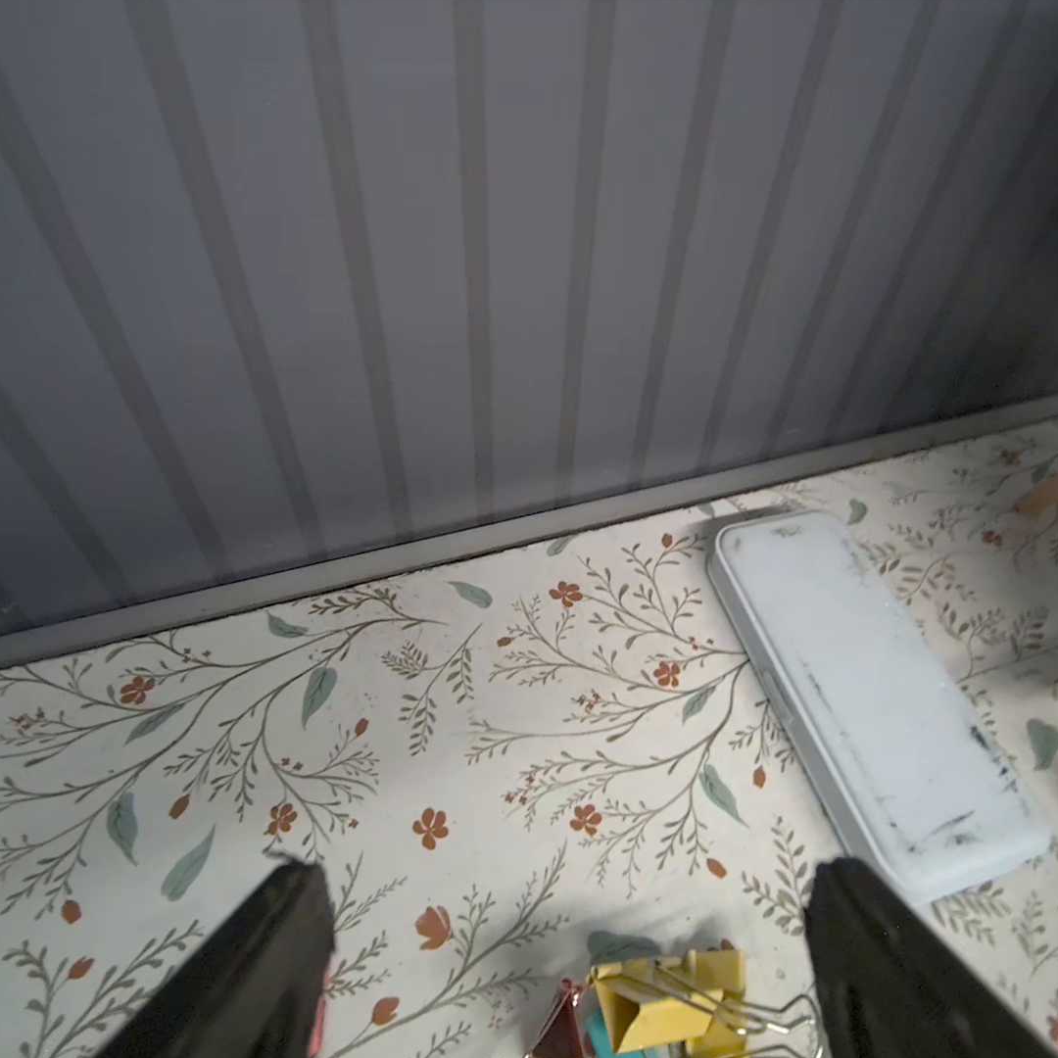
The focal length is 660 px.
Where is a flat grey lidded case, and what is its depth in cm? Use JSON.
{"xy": [870, 707], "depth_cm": 33.1}
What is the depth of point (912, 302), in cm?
45.2
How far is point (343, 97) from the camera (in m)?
0.264
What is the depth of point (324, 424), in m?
0.366
